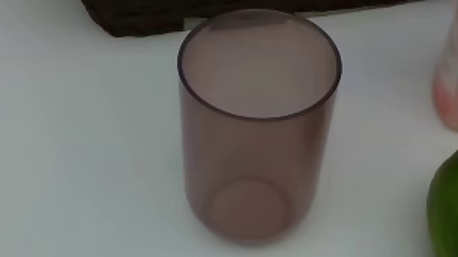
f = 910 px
> How wide does the mauve cup measure in m? Leave out the unit.
0.07
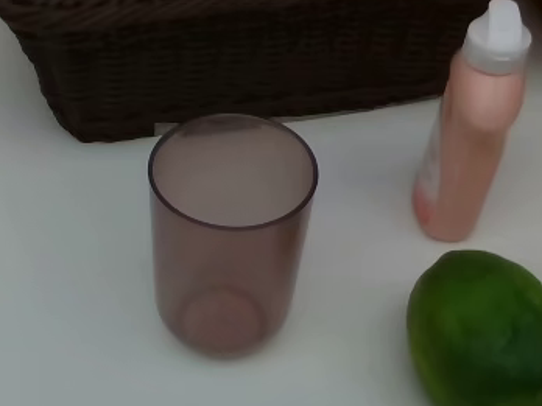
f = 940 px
> How wide does the cup measure in m? Leave out the unit.
0.07
